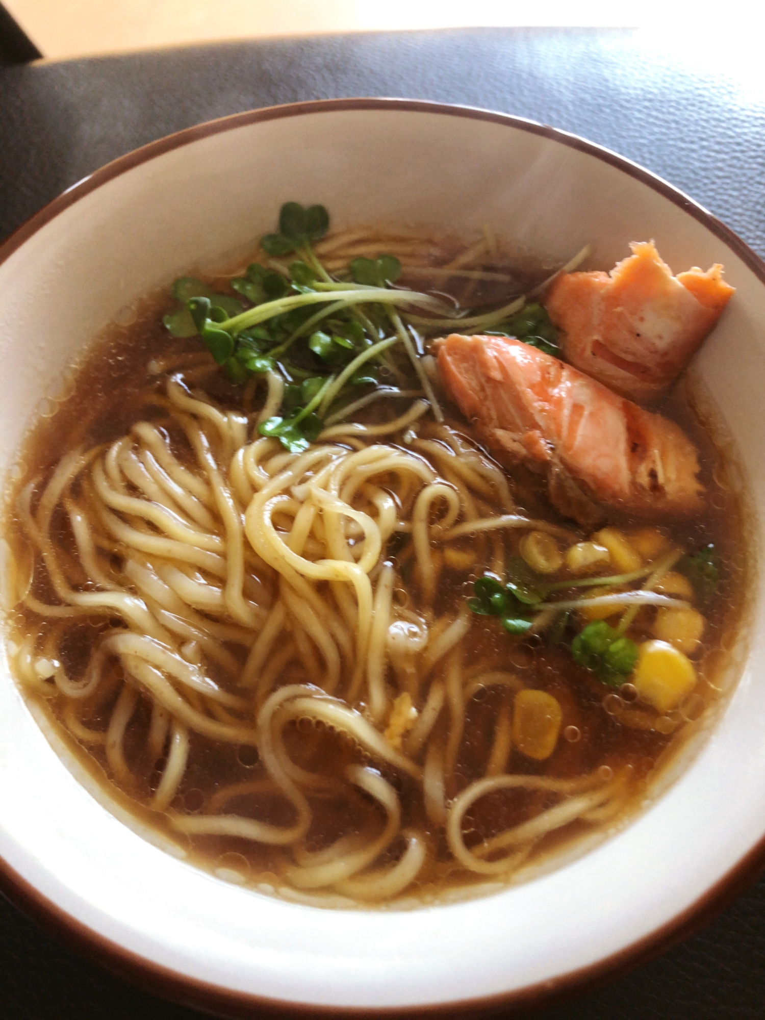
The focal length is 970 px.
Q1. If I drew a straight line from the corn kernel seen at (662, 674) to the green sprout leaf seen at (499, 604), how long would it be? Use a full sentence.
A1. The distance of the corn kernel seen at (662, 674) from the green sprout leaf seen at (499, 604) is about 3.4 cm.

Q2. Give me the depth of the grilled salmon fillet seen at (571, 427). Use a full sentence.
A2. The depth of the grilled salmon fillet seen at (571, 427) is 20.8 cm.

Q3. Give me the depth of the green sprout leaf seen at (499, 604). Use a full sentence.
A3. The camera is separated from the green sprout leaf seen at (499, 604) by 19.5 cm.

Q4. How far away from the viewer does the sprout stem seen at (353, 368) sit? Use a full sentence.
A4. The sprout stem seen at (353, 368) lies at roughly 21.8 cm from the camera.

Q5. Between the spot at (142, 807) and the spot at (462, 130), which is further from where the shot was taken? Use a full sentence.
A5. Out of the spot at (462, 130) and the spot at (142, 807), the one further from the camera is the spot at (462, 130).

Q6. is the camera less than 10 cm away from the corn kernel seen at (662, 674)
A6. no

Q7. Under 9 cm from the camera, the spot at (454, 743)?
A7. no

